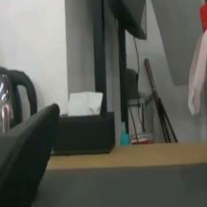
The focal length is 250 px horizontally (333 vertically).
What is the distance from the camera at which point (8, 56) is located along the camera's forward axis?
1043 mm

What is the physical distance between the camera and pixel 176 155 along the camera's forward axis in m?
0.765

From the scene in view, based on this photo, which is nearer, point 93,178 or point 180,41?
point 93,178

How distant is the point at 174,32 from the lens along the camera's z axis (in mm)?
1803

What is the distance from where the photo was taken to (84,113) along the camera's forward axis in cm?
91.0

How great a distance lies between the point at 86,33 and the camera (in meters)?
1.144

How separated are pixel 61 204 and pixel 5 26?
27.46 inches

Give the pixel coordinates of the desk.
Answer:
(150, 154)

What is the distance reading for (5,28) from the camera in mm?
1039

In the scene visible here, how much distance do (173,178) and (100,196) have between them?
17.3cm

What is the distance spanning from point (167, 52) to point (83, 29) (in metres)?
1.038

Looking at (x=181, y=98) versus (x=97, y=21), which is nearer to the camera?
(x=97, y=21)

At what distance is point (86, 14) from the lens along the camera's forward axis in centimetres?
115.9

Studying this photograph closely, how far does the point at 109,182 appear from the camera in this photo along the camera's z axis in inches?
23.72

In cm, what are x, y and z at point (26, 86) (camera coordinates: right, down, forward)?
(-26.5, -4.5, 94.6)

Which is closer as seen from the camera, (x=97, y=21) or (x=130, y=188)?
(x=130, y=188)

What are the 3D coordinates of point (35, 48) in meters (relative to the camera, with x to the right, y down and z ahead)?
(-0.252, -0.157, 1.011)

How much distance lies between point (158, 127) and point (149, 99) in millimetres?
480
